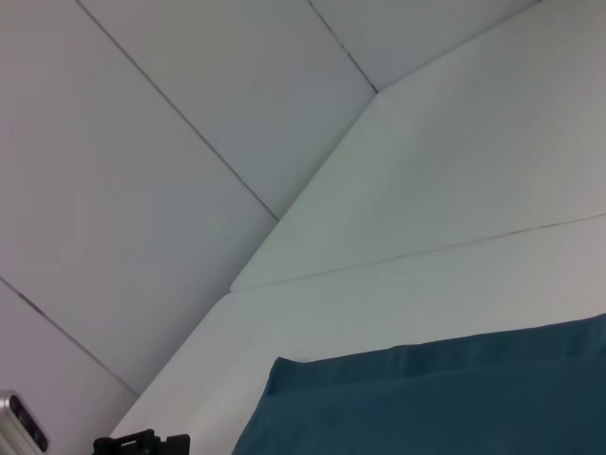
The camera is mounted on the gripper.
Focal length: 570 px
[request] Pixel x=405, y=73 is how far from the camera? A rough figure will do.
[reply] It's about 1194 mm away.
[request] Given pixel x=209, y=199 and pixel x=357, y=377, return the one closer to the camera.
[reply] Going with pixel x=357, y=377.
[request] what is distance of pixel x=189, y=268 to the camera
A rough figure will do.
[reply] It's 984 mm away.
